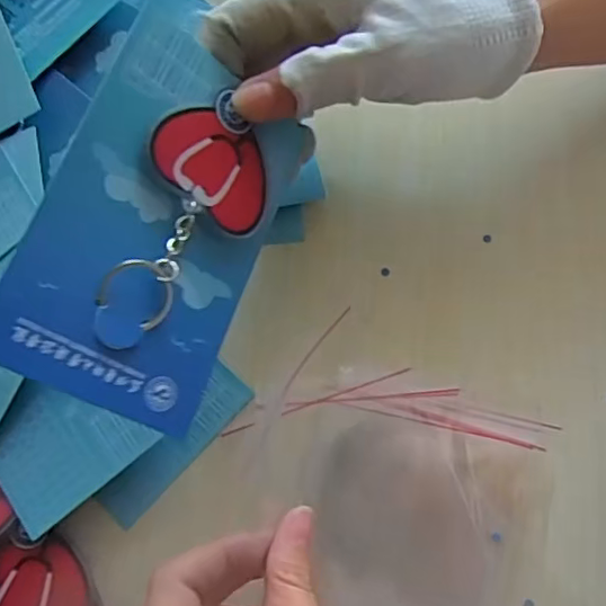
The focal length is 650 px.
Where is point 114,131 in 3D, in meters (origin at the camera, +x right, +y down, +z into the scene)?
(-0.064, -0.058, 0.220)

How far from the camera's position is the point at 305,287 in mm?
307

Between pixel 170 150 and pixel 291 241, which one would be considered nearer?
pixel 170 150

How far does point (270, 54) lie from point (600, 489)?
22.4 centimetres

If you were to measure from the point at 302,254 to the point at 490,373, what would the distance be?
103 mm

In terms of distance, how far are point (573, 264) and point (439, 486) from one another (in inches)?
4.75

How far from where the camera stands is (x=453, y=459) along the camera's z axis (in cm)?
28.0

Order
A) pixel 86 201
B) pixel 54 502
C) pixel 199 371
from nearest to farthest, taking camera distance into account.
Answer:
pixel 86 201
pixel 199 371
pixel 54 502

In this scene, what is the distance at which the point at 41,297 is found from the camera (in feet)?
0.66

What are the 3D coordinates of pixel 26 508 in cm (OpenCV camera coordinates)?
(-11.5, 8.5, 26.6)

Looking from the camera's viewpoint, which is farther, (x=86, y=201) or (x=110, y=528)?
(x=110, y=528)

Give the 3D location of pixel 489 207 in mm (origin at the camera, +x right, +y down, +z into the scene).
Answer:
(90, -46, 315)

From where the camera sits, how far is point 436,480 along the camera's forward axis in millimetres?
280

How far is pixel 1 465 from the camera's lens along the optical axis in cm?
27.4

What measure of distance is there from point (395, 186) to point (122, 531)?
20.3cm

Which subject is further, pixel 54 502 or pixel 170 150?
pixel 54 502

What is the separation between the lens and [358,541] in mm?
274

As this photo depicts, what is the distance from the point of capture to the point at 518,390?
287 millimetres

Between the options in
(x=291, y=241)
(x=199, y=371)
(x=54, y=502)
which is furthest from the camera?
(x=291, y=241)

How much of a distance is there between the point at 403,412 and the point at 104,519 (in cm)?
13.8

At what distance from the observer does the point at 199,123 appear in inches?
9.26

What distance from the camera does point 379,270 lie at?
307 mm

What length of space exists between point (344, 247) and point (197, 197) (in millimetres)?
97
